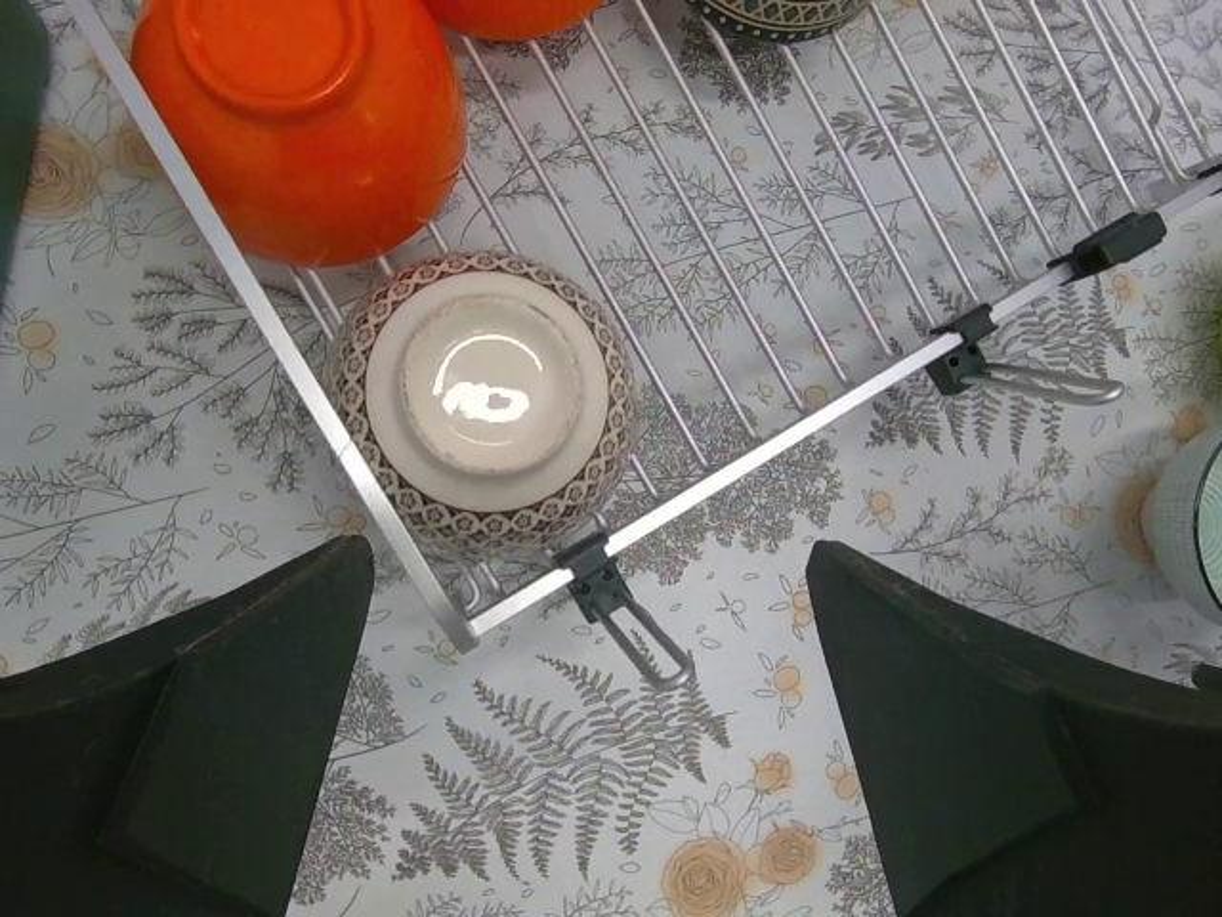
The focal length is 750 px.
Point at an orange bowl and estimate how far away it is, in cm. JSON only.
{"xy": [316, 115], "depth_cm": 22.1}
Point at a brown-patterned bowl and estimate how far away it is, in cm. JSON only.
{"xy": [478, 381], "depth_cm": 21.8}
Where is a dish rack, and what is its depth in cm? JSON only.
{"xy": [1096, 234], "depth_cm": 29.2}
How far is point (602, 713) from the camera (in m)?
0.331
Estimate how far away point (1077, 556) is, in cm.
37.5
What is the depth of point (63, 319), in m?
0.296
